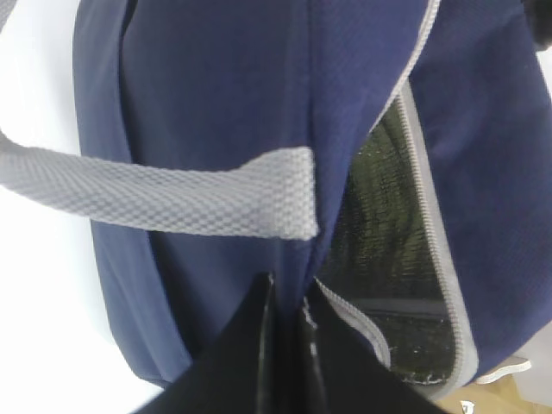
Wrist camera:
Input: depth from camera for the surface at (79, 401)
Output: 248mm.
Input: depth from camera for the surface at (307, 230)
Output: 93mm.
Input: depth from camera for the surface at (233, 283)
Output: 124mm.
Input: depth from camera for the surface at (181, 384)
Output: 68mm.
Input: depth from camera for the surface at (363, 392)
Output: 66mm.
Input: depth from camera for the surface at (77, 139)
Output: 270mm.
